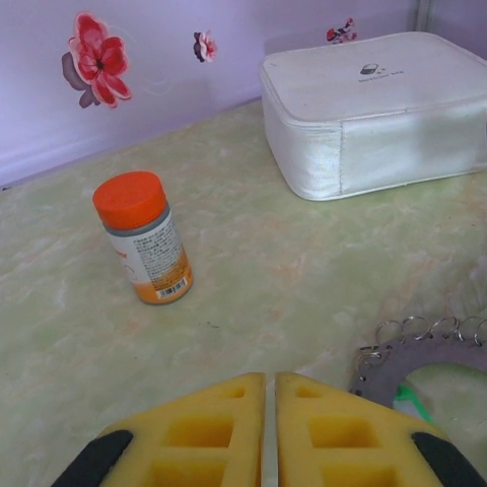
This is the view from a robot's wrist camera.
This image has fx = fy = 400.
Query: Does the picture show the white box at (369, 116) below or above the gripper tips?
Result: above
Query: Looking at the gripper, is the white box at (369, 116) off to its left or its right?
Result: right
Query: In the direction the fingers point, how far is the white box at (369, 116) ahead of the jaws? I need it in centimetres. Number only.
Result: 33
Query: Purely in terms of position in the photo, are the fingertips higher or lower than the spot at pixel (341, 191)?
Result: lower
